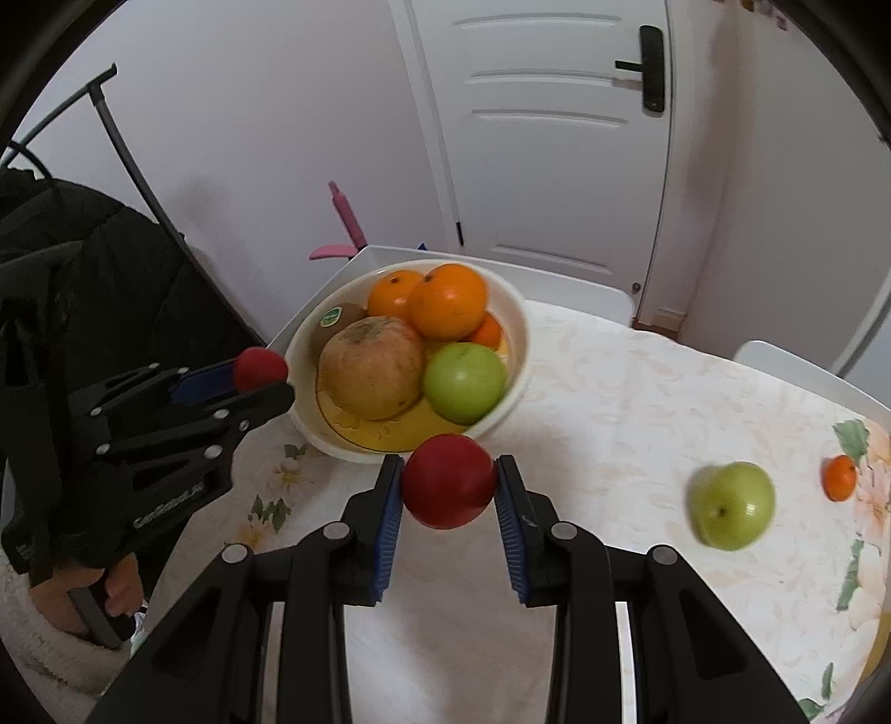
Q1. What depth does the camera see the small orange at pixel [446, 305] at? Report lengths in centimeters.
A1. 21.1 centimetres

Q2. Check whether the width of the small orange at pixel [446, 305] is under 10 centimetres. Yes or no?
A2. Yes

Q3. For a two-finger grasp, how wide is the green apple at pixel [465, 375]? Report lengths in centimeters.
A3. 4.8 centimetres

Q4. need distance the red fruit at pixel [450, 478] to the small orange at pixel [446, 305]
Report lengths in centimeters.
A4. 13.2 centimetres

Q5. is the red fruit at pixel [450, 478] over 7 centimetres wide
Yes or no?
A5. No

